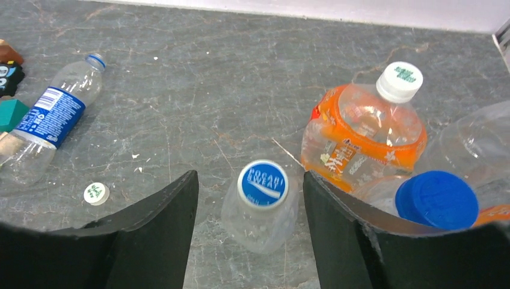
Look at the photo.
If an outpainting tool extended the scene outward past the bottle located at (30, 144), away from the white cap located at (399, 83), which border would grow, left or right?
Left

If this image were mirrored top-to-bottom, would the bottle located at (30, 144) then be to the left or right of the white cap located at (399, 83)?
Left

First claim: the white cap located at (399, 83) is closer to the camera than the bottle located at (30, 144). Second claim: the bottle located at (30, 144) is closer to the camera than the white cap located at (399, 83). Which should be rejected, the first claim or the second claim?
The second claim

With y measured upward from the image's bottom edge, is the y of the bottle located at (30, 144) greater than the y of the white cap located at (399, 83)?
No

